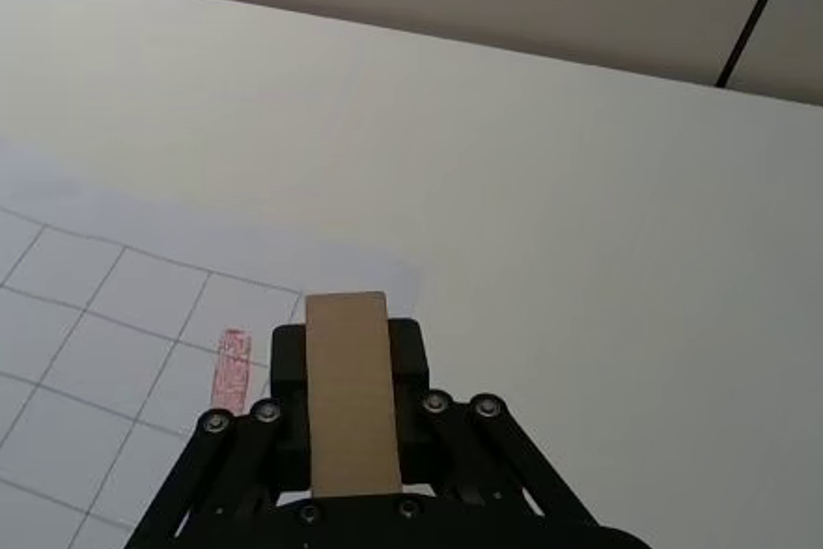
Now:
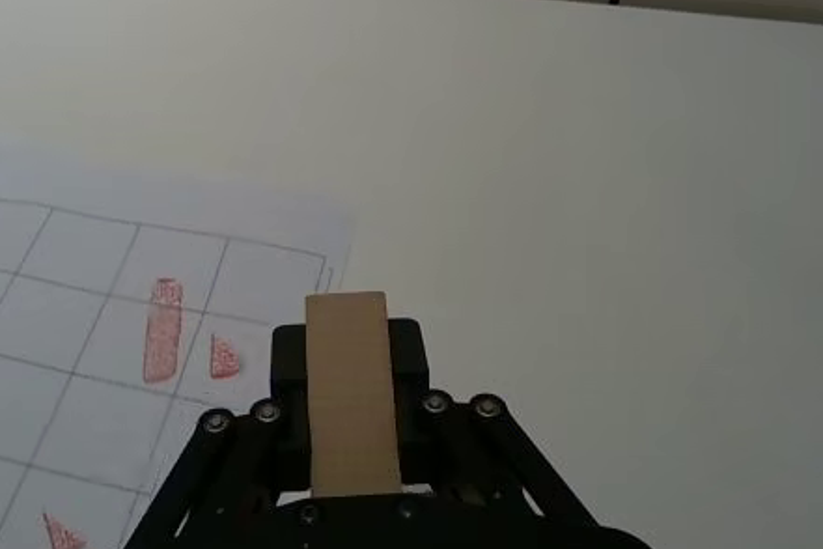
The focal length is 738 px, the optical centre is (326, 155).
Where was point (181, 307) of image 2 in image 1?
[249, 360]
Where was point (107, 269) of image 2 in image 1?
[177, 315]
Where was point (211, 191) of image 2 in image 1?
[286, 243]
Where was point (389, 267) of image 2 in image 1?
[464, 340]
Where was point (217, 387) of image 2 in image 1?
hidden
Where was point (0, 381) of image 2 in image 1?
[63, 422]
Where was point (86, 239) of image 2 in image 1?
[157, 282]
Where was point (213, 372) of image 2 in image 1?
hidden
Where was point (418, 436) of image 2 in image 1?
on the gripper
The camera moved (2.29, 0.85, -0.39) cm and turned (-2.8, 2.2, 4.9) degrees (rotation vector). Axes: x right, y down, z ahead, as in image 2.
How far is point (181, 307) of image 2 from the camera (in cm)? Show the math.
In image 1: (249, 360)
Lens distortion: small
Corrected for the turn = (249, 360) rotated by (2.8, -2.2, -4.9) degrees = (238, 329)
Disparity in x = 238 - 181 = 57 px
Pixels from centre = 238 - 326 = -88 px
Depth = (focal length · move right - pixels from centre · move ahead) / disparity = (738 · 2.29 - (-88) · (-0.39)) / 57 = (1690.02 - 34.32) / 57 = 1655.7 / 57 = 29.0 cm
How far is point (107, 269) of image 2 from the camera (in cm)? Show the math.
In image 1: (177, 315)
Lens distortion: small
Corrected for the turn = (177, 315) rotated by (2.8, -2.2, -4.9) degrees = (162, 292)
Disparity in x = 162 - 107 = 55 px
Pixels from centre = 162 - 326 = -164 px
Depth = (focal length · move right - pixels from centre · move ahead) / disparity = (738 · 2.29 - (-164) · (-0.39)) / 55 = (1690.02 - 63.96) / 55 = 1626.06 / 55 = 29.6 cm
